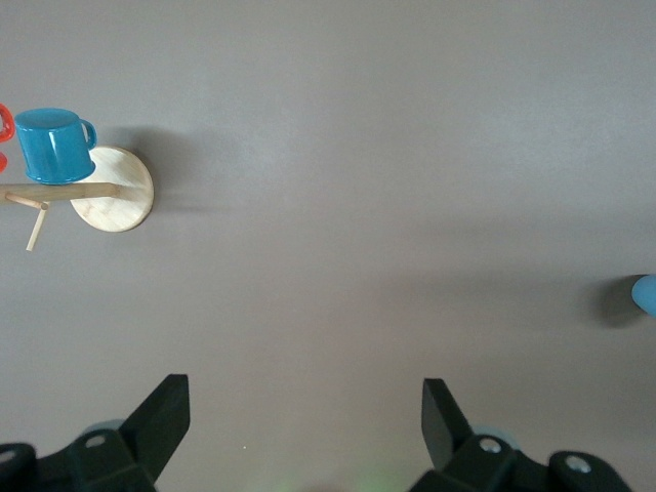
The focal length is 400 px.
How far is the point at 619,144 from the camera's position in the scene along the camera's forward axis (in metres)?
0.580

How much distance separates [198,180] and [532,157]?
0.506 meters

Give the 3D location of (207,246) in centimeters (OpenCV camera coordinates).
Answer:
(-19.6, -0.6, 62.8)

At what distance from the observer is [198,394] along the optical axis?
2.211 ft

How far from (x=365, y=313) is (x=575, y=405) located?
1.264 feet

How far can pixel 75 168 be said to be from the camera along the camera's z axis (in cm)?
47.9

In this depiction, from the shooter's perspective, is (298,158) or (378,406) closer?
(298,158)

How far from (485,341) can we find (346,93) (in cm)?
44.4

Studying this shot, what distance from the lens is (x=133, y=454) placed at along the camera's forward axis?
4.44 inches

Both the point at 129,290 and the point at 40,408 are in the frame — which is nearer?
the point at 129,290

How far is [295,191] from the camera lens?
609mm

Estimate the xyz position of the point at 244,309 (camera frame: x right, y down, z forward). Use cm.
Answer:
(-14.1, 9.5, 64.4)

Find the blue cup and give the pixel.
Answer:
(646, 294)

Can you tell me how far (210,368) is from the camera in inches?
26.17

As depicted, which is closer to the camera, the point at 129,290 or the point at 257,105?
the point at 257,105

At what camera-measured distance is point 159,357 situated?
2.179 ft

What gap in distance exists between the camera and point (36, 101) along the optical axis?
0.597 metres

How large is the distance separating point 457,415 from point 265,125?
545 millimetres
